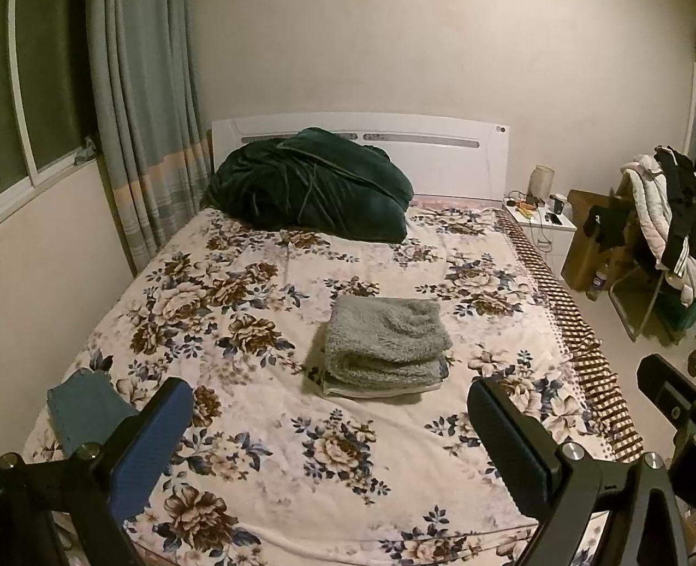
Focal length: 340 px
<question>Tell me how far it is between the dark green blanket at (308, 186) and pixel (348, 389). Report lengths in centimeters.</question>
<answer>Straight line: 73.5 cm.</answer>
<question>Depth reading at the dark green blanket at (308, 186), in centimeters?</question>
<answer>That's 111.4 cm.</answer>
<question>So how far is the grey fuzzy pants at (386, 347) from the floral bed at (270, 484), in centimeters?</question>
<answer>My estimate is 31.6 cm.</answer>
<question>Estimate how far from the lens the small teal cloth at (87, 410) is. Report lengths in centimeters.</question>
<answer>I'd say 49.3 cm.</answer>
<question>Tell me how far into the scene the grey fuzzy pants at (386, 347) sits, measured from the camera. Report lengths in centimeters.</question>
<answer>That's 59.1 cm.</answer>
